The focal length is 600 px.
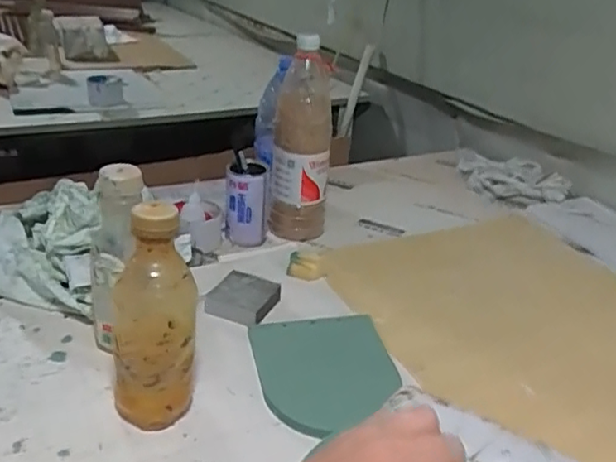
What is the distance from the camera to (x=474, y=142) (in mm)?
1532

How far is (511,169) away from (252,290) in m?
0.731

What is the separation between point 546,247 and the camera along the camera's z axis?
985 millimetres

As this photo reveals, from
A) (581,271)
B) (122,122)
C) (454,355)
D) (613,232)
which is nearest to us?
(454,355)

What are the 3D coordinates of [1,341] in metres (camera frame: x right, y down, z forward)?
(-0.337, 0.122, 0.661)

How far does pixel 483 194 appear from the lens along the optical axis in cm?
121.3

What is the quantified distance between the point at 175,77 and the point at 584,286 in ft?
4.731

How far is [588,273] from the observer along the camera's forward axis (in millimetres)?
931

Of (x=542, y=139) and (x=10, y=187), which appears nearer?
(x=10, y=187)

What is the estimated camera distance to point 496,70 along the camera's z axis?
1368 mm

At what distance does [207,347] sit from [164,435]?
0.145 meters

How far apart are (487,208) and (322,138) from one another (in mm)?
453

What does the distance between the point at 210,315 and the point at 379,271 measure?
10.14 inches

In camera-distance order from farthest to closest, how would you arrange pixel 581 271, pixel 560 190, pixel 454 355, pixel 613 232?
1. pixel 560 190
2. pixel 613 232
3. pixel 581 271
4. pixel 454 355

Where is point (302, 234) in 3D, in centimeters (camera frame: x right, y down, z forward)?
(-0.9, 0.6, 99.7)

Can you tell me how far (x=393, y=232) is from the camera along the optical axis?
3.360 ft

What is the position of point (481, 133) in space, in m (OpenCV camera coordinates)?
(0.428, -0.240, 1.484)

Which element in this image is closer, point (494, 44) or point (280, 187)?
point (280, 187)

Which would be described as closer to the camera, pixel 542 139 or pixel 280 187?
pixel 280 187

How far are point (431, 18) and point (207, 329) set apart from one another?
1111 mm

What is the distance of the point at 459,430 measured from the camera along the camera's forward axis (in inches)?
18.00

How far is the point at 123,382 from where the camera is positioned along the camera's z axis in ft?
1.801

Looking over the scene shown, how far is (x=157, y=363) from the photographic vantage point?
53.6 centimetres
